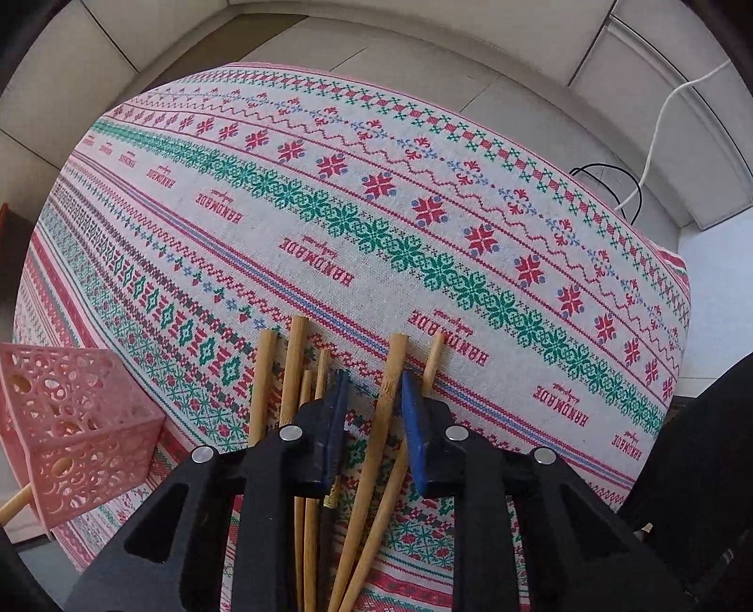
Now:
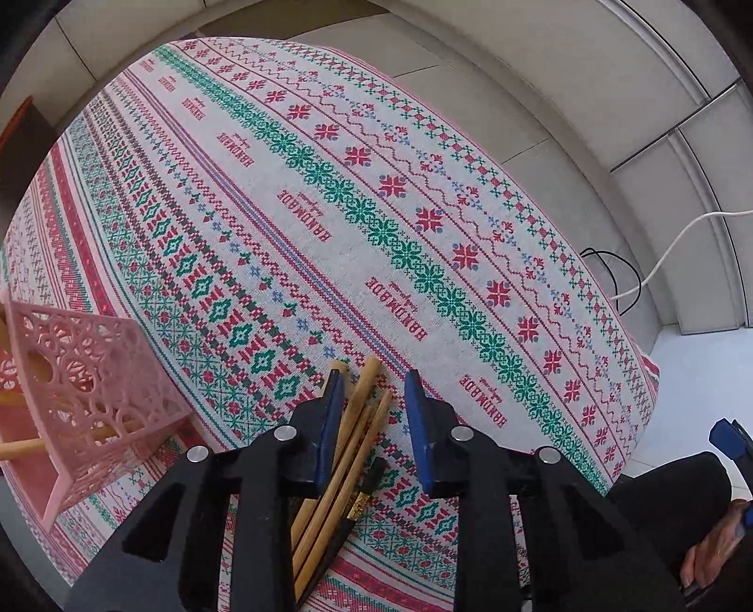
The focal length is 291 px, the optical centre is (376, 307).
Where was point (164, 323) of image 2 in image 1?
[133, 341]
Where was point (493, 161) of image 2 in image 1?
[397, 91]
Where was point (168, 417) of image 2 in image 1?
[137, 420]
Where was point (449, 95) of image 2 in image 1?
[386, 69]
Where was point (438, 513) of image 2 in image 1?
hidden
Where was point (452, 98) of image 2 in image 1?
[391, 70]
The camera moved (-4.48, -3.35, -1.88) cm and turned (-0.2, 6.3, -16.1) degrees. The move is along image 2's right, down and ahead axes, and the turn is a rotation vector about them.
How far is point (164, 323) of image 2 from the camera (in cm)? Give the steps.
Match in image 1: (133, 341)
Lens distortion: too large to triangulate
Depth: about 13.6 cm
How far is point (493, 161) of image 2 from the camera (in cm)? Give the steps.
Match in image 1: (397, 91)
Lens distortion: too large to triangulate
Depth: about 17.1 cm
